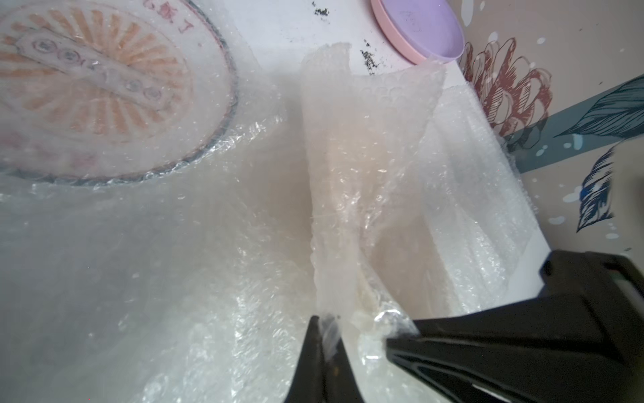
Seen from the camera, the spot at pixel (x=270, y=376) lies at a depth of 16.5 centimeters.
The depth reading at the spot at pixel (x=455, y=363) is 9.4 centimeters.
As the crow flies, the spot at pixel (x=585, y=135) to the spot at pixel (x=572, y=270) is 50.4 centimeters.
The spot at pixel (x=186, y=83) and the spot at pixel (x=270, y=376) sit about 22.8 centimeters from each other.
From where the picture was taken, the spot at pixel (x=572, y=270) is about 10.3 centimeters away.
